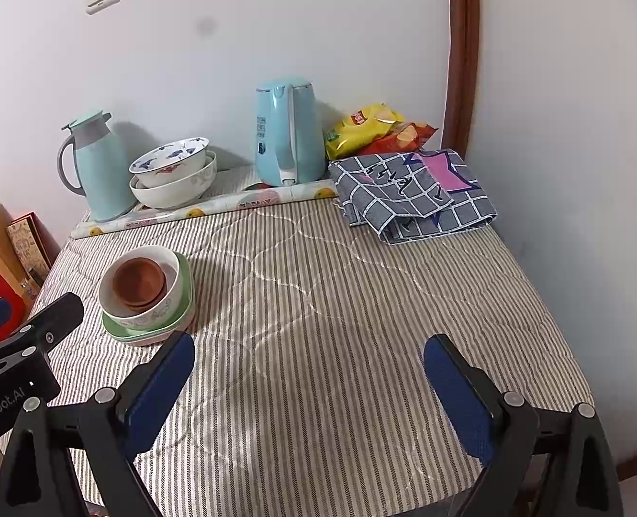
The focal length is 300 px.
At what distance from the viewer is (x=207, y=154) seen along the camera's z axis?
0.59 metres

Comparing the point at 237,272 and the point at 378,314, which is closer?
the point at 378,314

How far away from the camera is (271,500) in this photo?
0.699 ft

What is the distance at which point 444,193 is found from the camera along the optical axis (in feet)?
1.60

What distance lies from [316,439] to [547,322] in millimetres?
362

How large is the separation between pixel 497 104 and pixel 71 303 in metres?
0.76

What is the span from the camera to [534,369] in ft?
0.94

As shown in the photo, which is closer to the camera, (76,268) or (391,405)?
(391,405)

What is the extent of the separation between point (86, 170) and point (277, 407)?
595mm

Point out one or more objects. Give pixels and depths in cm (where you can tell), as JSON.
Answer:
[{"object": "blue-patterned bowl", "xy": [170, 162]}, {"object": "larger white bowl", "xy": [175, 191], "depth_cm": 49.1}]

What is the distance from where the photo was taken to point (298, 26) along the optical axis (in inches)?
19.16

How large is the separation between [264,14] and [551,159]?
64.2cm

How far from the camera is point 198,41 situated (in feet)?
1.53

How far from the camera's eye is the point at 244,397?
0.965ft

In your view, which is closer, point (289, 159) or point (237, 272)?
point (237, 272)

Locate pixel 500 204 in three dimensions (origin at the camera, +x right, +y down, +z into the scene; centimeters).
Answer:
(43.0, -12.4, 59.2)

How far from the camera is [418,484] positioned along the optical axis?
0.22m

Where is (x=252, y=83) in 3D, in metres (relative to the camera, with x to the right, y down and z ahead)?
(-0.144, -0.388, 0.560)
